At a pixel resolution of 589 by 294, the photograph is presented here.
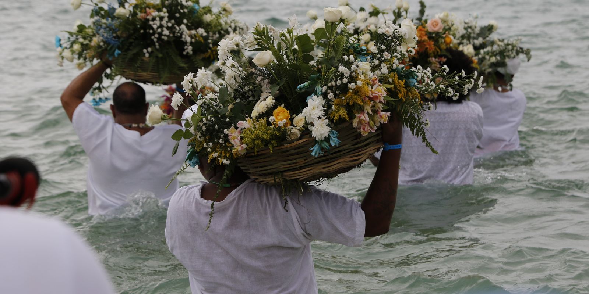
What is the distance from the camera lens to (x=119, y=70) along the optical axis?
967 centimetres

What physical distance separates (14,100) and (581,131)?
10.6m

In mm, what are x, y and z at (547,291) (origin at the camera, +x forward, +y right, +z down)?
(8906, 1761, 1008)

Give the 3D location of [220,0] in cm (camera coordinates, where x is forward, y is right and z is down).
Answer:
(3759, -217, -432)

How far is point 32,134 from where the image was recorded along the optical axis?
66.2 ft

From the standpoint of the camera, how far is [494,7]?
36.6 meters

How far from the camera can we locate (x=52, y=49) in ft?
98.4

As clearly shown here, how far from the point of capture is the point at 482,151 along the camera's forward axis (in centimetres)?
1510

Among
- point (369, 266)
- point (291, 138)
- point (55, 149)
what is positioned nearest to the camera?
point (291, 138)

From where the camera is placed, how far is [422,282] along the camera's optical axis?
941 cm

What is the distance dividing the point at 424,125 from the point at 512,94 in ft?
30.5

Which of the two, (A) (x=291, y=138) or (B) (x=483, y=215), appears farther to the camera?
(B) (x=483, y=215)

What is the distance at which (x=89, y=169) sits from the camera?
10.8 meters

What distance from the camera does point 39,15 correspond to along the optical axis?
113ft

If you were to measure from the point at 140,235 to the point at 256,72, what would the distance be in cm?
549

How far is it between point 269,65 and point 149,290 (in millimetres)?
4268

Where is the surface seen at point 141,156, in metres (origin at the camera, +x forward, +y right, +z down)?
(10.20, -1.22, 0.08)

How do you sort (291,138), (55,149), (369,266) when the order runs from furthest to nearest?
(55,149) → (369,266) → (291,138)

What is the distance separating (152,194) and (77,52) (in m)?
1.32

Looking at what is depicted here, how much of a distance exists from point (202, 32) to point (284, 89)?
4.74 m

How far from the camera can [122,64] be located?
9703 mm

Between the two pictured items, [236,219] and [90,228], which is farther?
[90,228]
